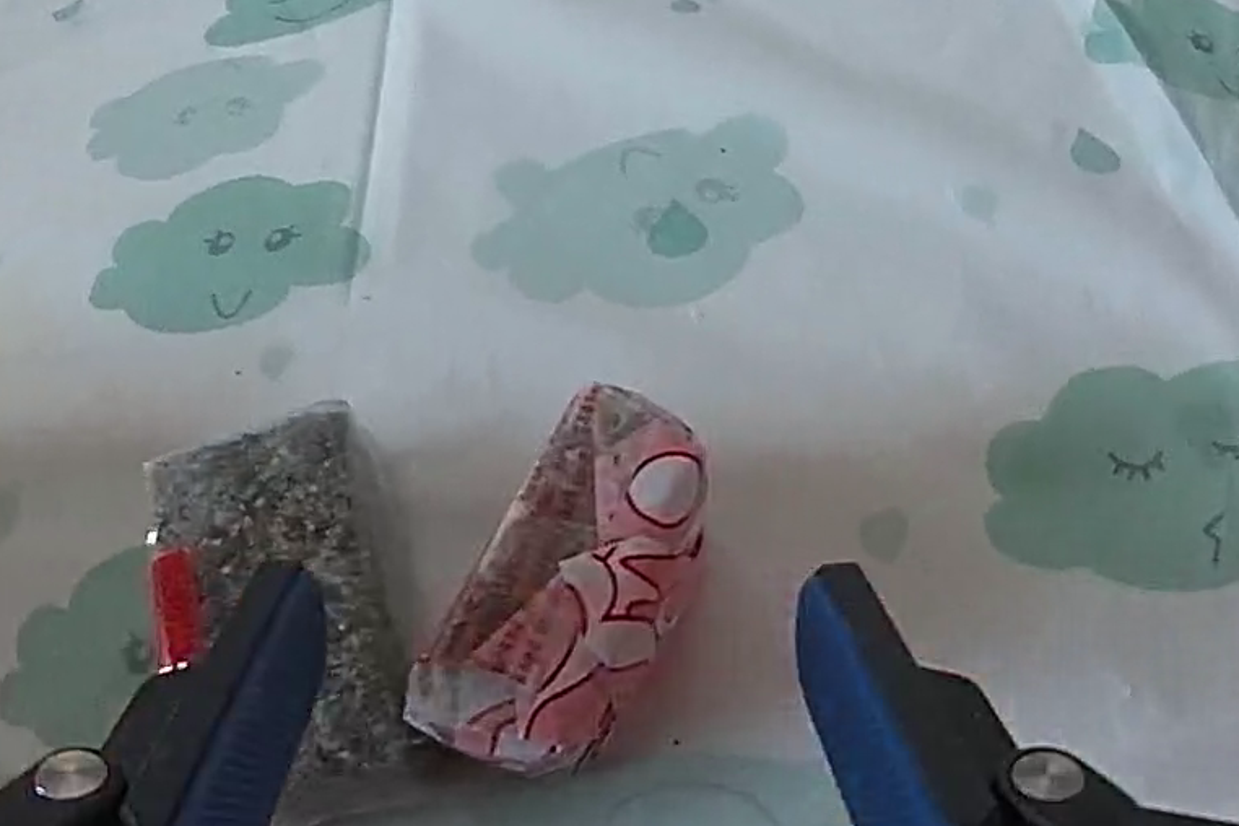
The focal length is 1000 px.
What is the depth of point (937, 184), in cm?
19.0
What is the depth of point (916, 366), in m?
0.17
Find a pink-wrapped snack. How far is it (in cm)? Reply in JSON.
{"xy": [576, 620], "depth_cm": 12.1}
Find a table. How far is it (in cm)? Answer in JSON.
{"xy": [739, 2], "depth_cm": 23.2}
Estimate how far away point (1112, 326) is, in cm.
16.4
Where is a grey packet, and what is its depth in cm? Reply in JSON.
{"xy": [291, 539], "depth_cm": 13.9}
